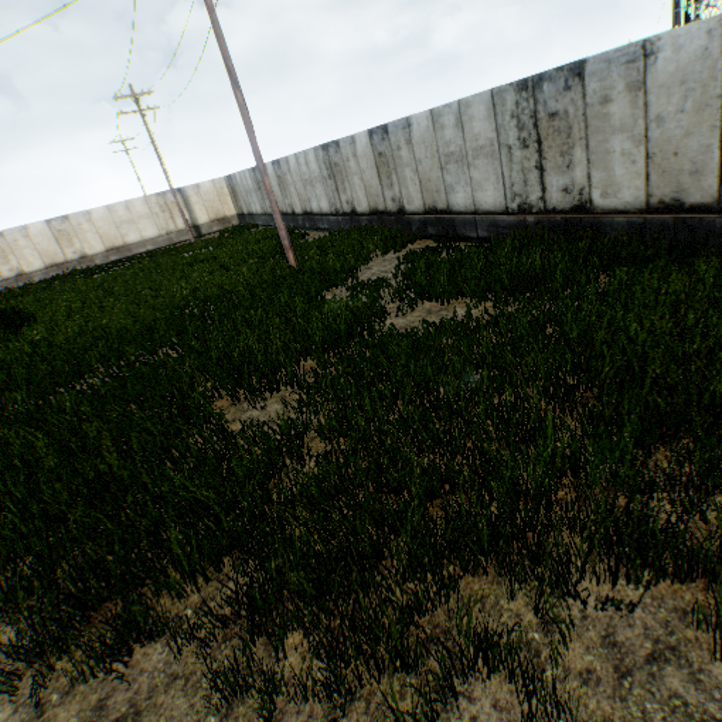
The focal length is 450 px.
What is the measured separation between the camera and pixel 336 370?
281 inches

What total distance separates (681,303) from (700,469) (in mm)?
3250

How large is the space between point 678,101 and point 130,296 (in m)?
16.8

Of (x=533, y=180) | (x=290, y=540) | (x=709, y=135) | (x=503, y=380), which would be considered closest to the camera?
(x=290, y=540)

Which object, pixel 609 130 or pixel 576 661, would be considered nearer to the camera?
pixel 576 661

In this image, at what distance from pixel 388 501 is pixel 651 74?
835 centimetres

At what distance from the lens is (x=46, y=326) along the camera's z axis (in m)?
15.4

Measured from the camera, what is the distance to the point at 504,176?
1091 cm

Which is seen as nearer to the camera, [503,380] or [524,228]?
[503,380]

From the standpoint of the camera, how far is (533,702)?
2.75 metres

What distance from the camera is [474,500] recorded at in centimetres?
380

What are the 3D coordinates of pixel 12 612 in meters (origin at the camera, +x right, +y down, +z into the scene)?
(-2.98, 2.14, 4.25)

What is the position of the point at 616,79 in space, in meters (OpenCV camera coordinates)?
(4.68, -5.14, 7.69)

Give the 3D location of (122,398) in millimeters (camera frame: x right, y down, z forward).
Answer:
(-4099, 618, 8223)

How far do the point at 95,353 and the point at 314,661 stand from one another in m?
9.27

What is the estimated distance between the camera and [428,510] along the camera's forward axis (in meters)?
4.25

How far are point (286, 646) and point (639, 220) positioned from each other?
9.15 m

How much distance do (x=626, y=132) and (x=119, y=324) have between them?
13.3 meters

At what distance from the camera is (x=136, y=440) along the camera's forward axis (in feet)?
20.8

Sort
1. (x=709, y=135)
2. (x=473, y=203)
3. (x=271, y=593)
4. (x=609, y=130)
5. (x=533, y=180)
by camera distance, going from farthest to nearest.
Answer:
(x=473, y=203)
(x=533, y=180)
(x=609, y=130)
(x=709, y=135)
(x=271, y=593)

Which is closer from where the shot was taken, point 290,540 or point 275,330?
point 290,540

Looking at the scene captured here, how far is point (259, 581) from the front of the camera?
12.5ft

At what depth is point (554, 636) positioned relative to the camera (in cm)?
303
